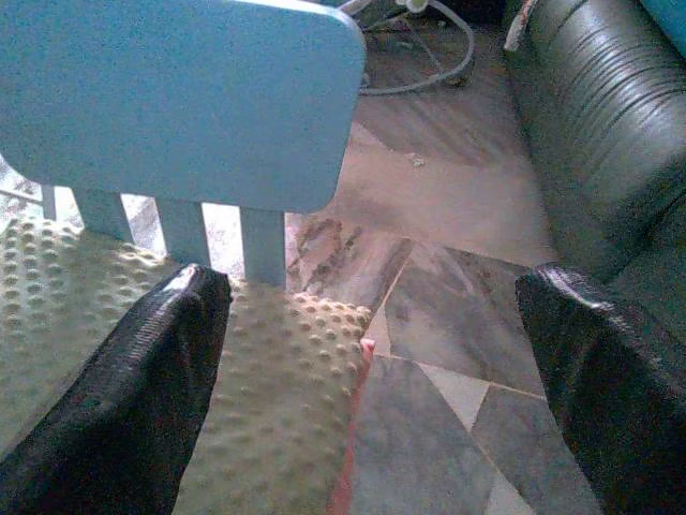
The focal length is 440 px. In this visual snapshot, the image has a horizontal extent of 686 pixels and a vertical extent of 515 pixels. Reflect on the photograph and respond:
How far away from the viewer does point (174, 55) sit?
342 millimetres

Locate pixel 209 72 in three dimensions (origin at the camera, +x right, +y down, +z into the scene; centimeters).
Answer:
(-10.9, -14.5, 34.8)

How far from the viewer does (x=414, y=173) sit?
1.12m

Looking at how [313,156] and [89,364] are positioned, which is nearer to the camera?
[89,364]

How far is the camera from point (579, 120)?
0.79 m

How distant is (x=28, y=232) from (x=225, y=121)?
260 millimetres

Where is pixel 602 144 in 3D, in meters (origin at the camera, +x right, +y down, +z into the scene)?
(0.423, -0.177, 0.708)

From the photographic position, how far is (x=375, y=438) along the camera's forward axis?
0.73 metres

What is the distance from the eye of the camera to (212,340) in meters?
0.09

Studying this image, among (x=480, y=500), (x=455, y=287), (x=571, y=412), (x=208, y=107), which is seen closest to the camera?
(x=571, y=412)

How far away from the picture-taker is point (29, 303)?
39.4cm

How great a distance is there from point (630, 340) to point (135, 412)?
0.245 ft

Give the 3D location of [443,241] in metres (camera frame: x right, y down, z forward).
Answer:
(0.224, -0.024, 0.987)

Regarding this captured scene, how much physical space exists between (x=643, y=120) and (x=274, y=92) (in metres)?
0.58

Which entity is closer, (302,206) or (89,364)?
(89,364)

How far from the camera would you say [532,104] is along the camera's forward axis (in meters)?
1.07

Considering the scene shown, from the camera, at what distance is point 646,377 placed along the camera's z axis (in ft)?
0.20

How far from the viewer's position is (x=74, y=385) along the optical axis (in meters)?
0.06

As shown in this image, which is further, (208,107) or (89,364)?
(208,107)

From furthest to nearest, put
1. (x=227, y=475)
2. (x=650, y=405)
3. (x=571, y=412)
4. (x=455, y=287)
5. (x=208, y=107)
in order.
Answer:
(x=455, y=287), (x=208, y=107), (x=227, y=475), (x=571, y=412), (x=650, y=405)

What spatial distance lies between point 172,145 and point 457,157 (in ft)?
3.01

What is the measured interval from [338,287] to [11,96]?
629mm

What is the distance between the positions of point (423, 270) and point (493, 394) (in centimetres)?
28.3
